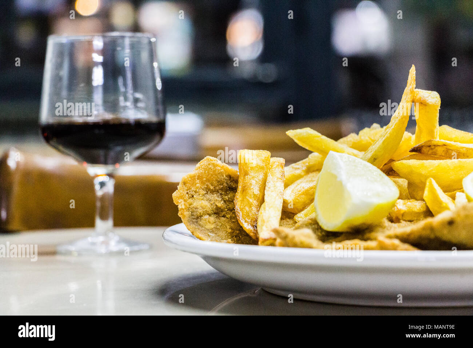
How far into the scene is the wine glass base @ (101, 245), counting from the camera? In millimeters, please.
536
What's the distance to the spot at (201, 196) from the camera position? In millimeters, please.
414
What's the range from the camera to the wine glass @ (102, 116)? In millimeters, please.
546
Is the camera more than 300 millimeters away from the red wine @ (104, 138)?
Yes
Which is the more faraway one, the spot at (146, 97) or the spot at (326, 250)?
spot at (146, 97)
